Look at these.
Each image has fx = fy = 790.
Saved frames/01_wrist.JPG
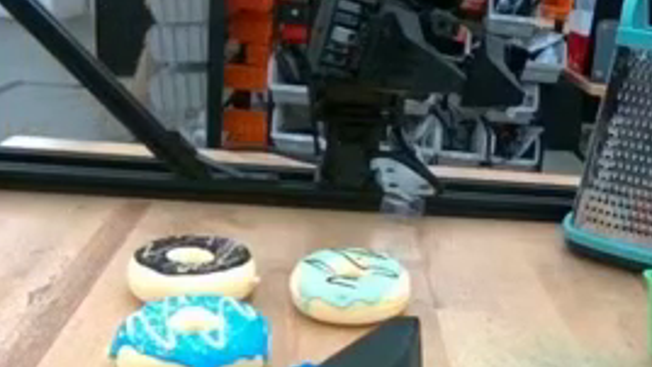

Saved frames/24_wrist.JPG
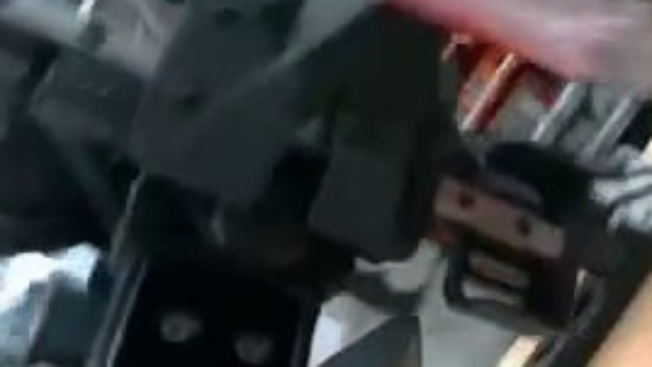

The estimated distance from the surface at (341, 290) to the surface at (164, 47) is 7.8 cm.
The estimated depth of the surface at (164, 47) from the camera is 19.0 cm.
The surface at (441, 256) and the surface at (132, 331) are 8.4 cm apart.
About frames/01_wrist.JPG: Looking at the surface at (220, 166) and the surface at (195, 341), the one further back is the surface at (220, 166).
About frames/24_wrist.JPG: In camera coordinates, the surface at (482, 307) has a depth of 22.0 cm.
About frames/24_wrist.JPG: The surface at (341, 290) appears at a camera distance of 21.9 cm.
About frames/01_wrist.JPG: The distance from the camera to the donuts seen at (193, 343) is 44.6 cm.
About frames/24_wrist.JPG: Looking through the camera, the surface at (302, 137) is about 18.5 cm away.
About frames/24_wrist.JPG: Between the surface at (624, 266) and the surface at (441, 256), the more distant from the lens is the surface at (624, 266).
